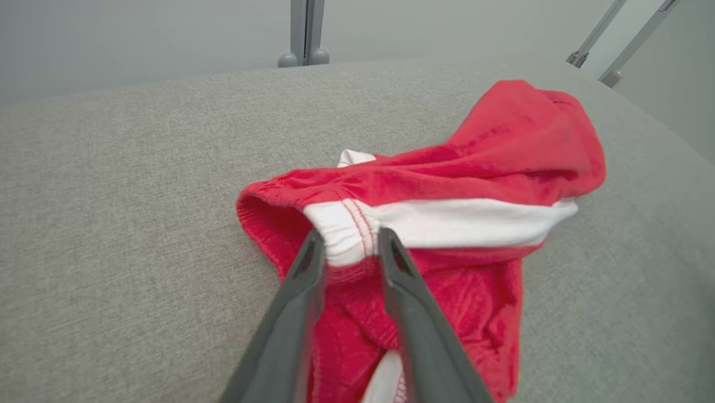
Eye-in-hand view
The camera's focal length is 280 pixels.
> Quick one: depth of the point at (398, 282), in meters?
0.075 meters.
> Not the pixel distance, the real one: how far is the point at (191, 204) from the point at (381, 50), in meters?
0.627 meters.
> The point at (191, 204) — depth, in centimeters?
16.6 centimeters.
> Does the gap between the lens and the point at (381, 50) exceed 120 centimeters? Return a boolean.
False
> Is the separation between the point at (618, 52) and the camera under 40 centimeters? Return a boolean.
False
